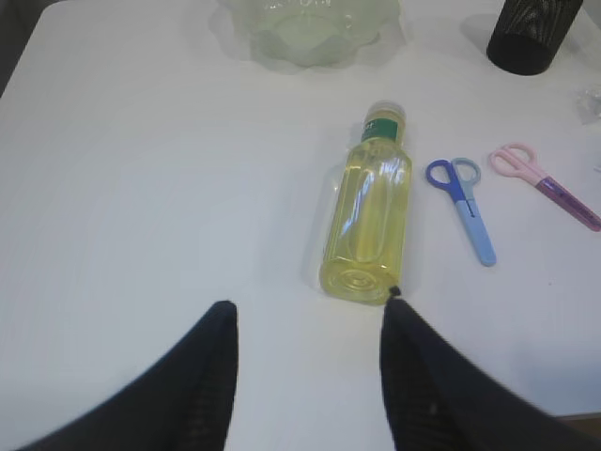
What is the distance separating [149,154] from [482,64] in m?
0.42

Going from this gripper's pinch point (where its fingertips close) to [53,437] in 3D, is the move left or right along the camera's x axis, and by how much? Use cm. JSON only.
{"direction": "left", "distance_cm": 3.7}

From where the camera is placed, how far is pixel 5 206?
1.419ft

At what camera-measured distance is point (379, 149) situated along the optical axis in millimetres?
408

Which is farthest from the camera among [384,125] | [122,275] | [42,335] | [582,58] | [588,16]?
[588,16]

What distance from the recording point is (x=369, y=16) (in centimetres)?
61.8

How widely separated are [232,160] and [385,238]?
0.19 meters

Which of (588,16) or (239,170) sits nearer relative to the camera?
(239,170)

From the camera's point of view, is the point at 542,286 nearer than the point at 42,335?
No

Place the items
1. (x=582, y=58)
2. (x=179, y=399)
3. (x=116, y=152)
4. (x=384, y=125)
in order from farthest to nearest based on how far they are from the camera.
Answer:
(x=582, y=58) → (x=116, y=152) → (x=384, y=125) → (x=179, y=399)

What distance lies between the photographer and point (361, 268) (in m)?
0.34

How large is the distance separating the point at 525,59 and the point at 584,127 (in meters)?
0.11

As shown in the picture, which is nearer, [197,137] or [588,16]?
[197,137]

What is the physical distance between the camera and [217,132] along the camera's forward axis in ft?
1.64

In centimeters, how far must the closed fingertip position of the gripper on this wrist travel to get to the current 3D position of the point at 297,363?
24.5

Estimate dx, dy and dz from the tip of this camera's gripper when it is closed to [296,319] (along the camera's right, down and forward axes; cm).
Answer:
(-0.7, 5.3, 25.2)

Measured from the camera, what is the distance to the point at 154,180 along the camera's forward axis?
455 millimetres

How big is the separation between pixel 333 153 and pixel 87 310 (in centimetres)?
27.2

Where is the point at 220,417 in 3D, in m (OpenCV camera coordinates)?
(-0.017, 0.044, 0.099)

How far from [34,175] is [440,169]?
40.4cm

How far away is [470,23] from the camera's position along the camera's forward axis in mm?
643

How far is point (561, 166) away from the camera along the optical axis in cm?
48.0

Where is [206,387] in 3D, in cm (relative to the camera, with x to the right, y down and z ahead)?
(-1.8, 3.3, 8.6)

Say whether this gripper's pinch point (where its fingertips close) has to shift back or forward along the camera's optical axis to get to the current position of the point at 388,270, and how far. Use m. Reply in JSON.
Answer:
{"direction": "forward", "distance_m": 0.226}

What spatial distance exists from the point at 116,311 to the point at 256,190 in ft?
0.54

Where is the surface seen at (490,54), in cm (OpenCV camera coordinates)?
(24.1, -19.8, 59.3)

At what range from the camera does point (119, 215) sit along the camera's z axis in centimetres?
42.9
